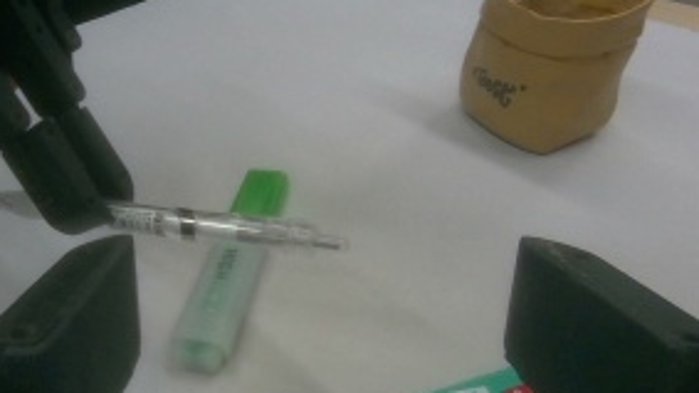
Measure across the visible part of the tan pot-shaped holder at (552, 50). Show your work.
Real size ≈ 7.7 cm
Opposite edges: (476, 25), (620, 78)
Size in the image = √((620 − 476)² + (78 − 25)²) = 153 px
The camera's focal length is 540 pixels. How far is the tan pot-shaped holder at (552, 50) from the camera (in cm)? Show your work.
Distance = focal length × real size / size in the image = 540 × 7.7 / 153 = 27.2 cm
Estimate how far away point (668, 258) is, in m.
0.238
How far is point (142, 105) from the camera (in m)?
0.378
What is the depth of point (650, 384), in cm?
6.8
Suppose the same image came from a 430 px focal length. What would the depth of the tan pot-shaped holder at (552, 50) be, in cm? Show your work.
Distance = focal length × real size / size in the image = 430 × 7.7 / 153 = 21.6 cm
